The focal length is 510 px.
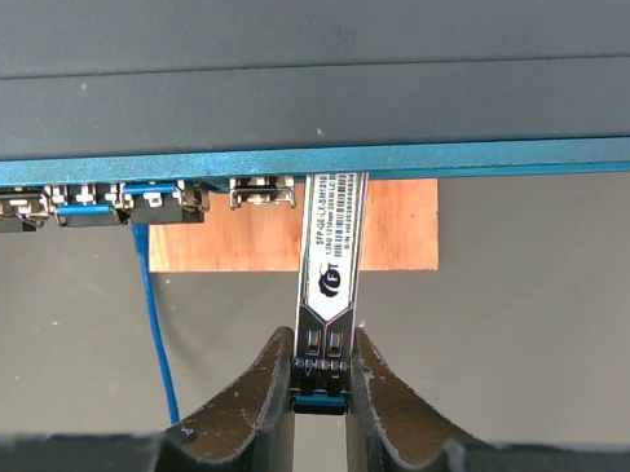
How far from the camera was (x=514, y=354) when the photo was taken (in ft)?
1.300

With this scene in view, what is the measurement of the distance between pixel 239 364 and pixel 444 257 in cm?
18.2

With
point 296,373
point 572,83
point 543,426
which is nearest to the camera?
point 572,83

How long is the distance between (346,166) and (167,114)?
37 mm

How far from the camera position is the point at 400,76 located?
102mm

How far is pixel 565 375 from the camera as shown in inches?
15.59

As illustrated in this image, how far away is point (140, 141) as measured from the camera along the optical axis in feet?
0.339

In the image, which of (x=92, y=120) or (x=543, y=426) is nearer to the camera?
(x=92, y=120)

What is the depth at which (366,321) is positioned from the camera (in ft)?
1.301

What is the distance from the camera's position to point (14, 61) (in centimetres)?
10.3

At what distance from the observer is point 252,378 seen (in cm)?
10.3

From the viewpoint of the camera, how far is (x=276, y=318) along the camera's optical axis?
0.396 m

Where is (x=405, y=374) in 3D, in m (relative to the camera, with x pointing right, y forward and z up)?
(0.072, 0.395, -0.110)

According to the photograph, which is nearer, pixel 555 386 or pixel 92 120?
pixel 92 120

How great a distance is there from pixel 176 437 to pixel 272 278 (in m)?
0.325

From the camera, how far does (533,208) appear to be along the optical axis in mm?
403

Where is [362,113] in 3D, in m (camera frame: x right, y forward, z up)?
(0.010, 0.102, 0.024)

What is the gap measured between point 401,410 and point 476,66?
2.68 inches

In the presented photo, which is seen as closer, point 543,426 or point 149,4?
point 149,4

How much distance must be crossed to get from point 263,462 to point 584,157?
8.5 cm

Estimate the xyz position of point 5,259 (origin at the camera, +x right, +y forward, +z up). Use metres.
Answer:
(-0.239, 0.398, -0.018)

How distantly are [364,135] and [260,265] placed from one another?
29.6cm

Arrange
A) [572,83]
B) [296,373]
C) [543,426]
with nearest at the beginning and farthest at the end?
1. [572,83]
2. [296,373]
3. [543,426]
